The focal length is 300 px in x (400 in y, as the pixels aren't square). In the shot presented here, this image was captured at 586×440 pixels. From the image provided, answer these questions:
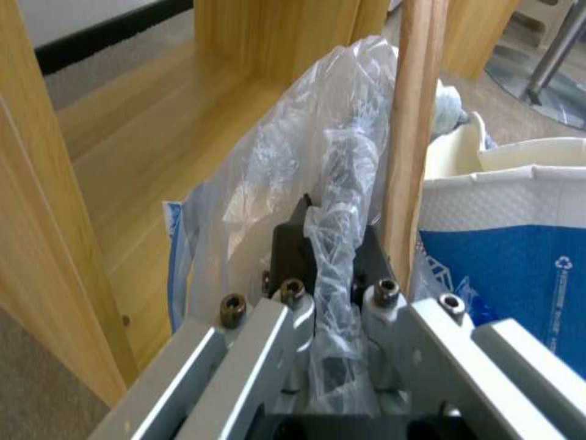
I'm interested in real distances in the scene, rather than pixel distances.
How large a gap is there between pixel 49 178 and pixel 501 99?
1.421 meters

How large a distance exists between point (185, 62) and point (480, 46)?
1.056 metres

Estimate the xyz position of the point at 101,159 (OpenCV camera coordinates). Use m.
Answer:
(-0.349, -0.084, 0.542)

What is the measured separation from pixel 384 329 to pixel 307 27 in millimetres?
610

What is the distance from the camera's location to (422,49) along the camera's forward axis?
0.390ft

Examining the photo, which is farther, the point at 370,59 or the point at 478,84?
the point at 478,84

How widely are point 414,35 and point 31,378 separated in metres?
0.597

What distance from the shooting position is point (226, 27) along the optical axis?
2.248 feet

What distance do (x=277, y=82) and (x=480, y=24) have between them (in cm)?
85.8

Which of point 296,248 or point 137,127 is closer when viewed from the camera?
point 296,248

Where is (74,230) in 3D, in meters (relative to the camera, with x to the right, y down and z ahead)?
(-0.125, 0.004, 0.169)

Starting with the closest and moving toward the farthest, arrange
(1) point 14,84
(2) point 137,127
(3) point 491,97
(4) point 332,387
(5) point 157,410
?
(5) point 157,410, (4) point 332,387, (1) point 14,84, (2) point 137,127, (3) point 491,97

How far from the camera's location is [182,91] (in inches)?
27.53

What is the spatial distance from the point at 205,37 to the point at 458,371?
31.04 inches

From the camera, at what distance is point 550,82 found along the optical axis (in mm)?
1314

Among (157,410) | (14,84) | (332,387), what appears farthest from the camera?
(14,84)

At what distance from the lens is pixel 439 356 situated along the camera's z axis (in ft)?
0.234

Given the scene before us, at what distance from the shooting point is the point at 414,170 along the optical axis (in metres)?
0.128

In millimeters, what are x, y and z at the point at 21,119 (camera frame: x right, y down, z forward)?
(-117, -33, 127)

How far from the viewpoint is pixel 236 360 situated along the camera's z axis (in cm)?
7.3

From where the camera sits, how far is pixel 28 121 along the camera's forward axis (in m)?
0.130

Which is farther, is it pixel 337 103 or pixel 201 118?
pixel 201 118

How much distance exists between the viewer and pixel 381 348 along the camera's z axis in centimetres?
9.4
